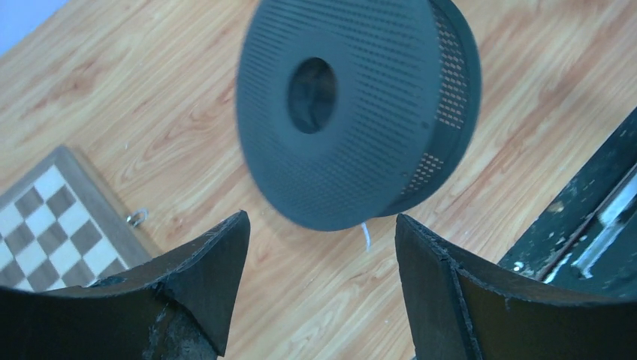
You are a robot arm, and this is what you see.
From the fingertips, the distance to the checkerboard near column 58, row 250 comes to 36.5 centimetres.
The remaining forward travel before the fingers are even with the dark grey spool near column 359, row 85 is 9.6 centimetres.
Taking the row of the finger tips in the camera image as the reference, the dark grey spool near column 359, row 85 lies above it.
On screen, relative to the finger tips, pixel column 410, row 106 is higher.
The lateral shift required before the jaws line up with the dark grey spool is 2.3 centimetres to the right.
